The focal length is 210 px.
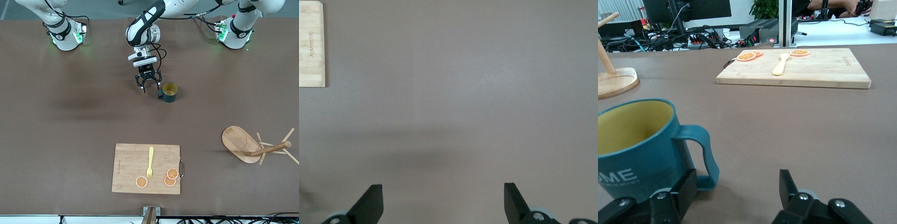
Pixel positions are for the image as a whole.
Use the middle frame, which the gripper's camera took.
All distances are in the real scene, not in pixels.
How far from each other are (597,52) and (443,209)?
646 mm

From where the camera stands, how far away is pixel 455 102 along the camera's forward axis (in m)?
0.602

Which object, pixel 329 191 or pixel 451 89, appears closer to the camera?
pixel 451 89

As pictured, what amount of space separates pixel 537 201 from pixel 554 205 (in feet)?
0.175

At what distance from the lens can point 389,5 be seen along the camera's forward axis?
59.2 centimetres

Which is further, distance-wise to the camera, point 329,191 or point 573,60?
point 329,191

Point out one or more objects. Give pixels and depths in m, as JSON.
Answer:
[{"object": "board", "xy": [304, 42], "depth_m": 0.599}]

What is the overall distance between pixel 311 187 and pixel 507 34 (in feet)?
2.454

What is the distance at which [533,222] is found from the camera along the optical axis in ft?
0.321

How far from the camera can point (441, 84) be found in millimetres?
600

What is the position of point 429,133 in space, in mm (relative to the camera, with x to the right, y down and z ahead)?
(-55, 64, 613)

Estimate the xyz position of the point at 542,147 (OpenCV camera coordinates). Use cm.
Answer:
(27.8, 10.6, 59.6)

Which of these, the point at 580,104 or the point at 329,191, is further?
the point at 329,191

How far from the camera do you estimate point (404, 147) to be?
0.621m

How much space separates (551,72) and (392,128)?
0.492 meters

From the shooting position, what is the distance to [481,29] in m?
0.581

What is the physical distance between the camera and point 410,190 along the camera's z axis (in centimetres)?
63.0

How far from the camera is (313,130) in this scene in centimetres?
63.4
